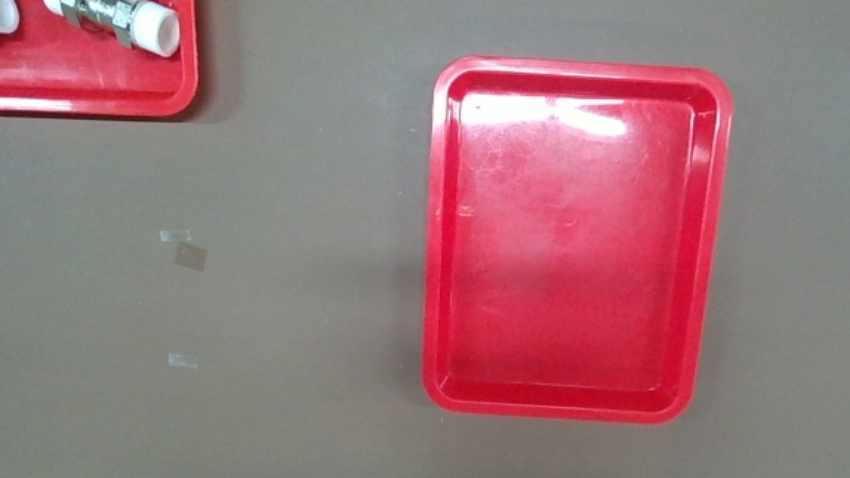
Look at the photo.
The red tray near (578, 173) is approximately 261 millimetres in width.
The red tray near (578, 173) is at a depth of 541 millimetres.
